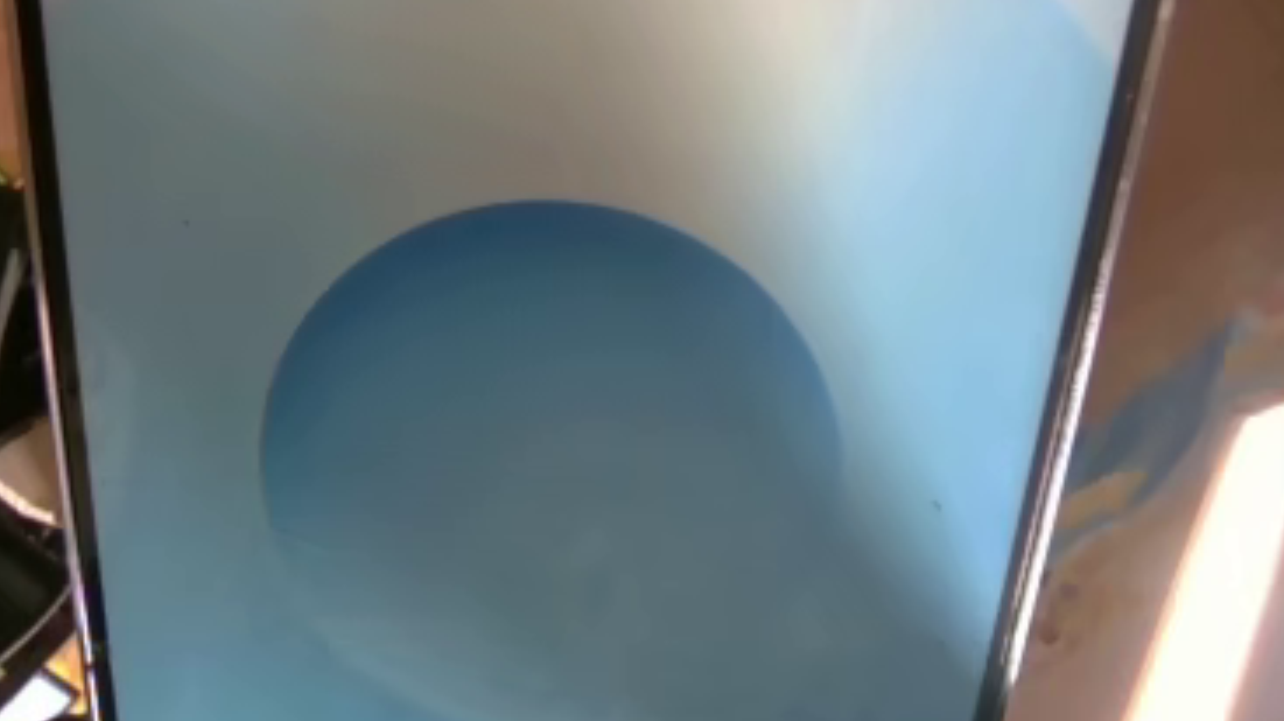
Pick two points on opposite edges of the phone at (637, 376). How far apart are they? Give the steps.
Physical size ≈ 7.0 cm
Edge pixels: (54, 376), (1079, 376)
Size in the image = 1079 - 54 = 1025 px
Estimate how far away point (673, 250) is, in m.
0.073
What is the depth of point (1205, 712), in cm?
156.4
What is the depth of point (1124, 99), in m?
0.069
